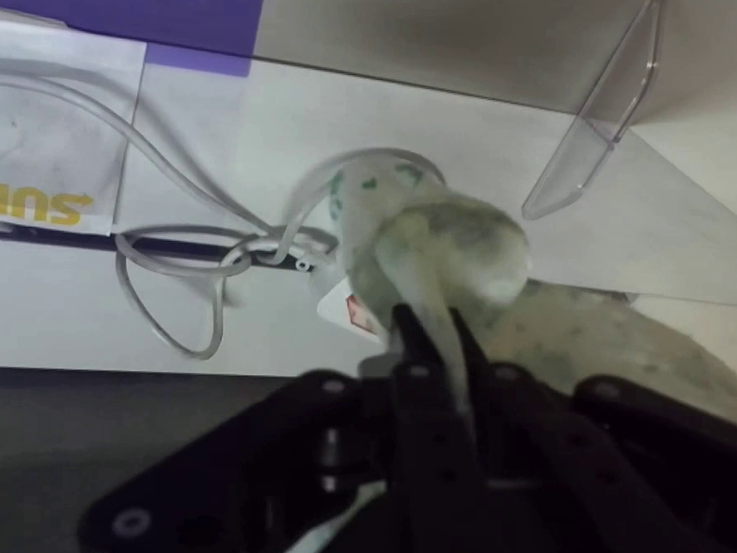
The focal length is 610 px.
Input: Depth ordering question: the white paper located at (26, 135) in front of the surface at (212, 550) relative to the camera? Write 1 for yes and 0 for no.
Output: 0
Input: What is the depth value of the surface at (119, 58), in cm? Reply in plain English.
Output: Seen from the camera, the surface at (119, 58) lies at a depth of 37.9 centimeters.
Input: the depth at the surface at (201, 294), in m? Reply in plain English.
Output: The z-distance from the camera to the surface at (201, 294) is 0.540 meters.
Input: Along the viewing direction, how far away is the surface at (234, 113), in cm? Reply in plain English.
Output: Seen from the camera, the surface at (234, 113) lies at a depth of 43.0 centimeters.
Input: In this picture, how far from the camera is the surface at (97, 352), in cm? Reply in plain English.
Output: Relative to the camera, the surface at (97, 352) sits at a depth of 55.7 centimeters.
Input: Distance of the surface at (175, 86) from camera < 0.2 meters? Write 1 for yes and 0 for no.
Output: 0
